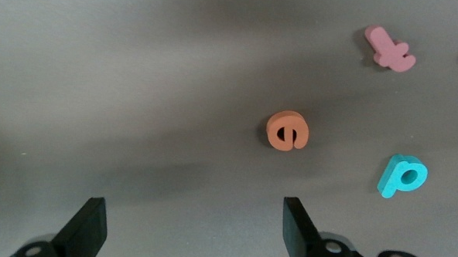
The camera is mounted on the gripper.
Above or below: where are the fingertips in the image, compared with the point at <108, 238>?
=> Above.
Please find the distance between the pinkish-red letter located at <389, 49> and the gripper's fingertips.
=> 137 mm.
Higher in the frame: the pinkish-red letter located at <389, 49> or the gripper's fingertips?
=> The pinkish-red letter located at <389, 49>.
